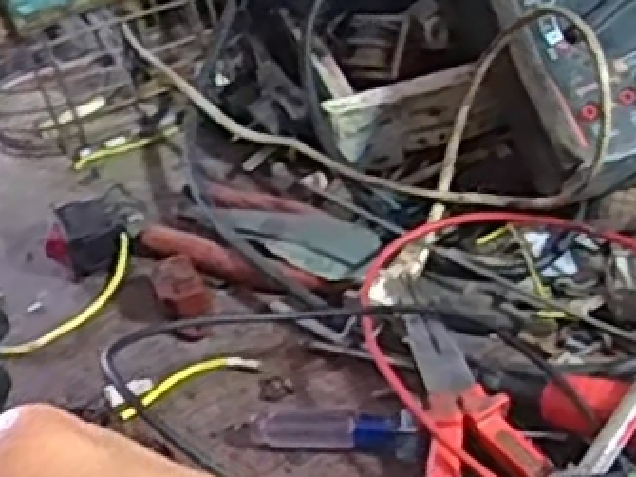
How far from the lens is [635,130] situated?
1.565 feet

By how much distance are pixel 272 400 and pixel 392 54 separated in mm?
203

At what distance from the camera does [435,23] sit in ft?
1.911

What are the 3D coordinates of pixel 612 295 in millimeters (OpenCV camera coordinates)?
(129, 25, 468)

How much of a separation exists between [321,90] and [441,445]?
221 mm

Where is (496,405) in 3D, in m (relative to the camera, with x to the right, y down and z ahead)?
(0.069, 0.064, 0.415)

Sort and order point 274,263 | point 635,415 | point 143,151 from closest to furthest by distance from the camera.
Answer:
point 635,415, point 274,263, point 143,151

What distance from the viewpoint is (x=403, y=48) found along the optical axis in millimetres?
585

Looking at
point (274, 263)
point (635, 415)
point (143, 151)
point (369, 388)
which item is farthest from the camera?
point (143, 151)

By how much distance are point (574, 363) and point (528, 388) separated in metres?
0.034

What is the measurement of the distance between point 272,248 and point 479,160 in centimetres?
13.7

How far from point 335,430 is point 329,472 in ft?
0.056

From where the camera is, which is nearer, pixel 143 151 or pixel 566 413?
pixel 566 413

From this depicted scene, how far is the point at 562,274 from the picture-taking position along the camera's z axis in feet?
1.622

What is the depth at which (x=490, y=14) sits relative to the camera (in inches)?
19.85

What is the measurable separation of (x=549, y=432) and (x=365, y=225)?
0.458ft

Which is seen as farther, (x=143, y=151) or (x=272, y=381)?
(x=143, y=151)

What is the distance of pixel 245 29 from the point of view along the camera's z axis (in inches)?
25.95

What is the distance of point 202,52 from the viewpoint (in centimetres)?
62.9

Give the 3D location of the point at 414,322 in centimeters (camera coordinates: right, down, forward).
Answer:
(4.0, 3.5, 44.9)

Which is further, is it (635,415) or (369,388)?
(369,388)

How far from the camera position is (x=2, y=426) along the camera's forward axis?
0.822 ft

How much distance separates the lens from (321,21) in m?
0.600
